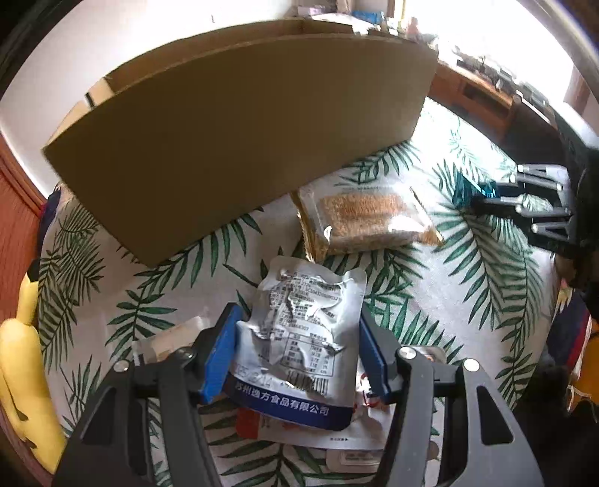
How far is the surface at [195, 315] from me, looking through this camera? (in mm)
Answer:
136 mm.
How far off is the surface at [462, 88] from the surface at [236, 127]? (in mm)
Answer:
1326 mm.
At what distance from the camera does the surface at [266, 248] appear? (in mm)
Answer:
162 mm.
